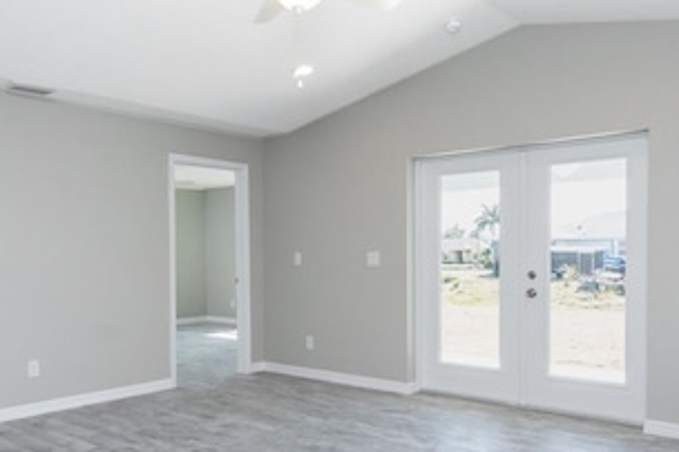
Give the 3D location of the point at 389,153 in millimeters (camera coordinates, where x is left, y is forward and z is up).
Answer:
(-444, 5908, 643)

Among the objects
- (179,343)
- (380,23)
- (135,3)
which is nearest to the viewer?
(135,3)

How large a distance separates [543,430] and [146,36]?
3802 millimetres

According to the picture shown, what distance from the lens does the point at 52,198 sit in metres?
5.12

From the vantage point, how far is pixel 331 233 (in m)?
6.31

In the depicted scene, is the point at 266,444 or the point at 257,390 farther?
the point at 257,390

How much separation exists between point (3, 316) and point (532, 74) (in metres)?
4.45

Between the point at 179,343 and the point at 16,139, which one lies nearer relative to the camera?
the point at 16,139

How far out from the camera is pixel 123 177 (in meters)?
5.64

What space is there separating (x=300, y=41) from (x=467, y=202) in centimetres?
200

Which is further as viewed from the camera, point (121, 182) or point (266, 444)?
point (121, 182)

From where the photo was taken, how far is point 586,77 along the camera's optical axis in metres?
4.79

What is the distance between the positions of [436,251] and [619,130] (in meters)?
1.81

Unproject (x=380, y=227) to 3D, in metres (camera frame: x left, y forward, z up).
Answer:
(-0.37, 5.95, -0.03)

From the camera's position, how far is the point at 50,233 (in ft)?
16.7

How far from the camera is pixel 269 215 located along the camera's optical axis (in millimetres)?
6856

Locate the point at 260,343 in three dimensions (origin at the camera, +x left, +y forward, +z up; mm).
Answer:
(864, 6782, -1273)

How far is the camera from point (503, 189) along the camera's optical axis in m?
5.35

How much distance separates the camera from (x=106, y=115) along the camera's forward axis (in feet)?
18.1

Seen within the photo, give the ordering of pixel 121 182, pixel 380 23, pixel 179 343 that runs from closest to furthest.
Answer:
pixel 380 23
pixel 121 182
pixel 179 343

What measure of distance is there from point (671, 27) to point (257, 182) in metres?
4.02

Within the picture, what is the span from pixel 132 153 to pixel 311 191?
1.77 m

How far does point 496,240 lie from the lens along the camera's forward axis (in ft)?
17.7
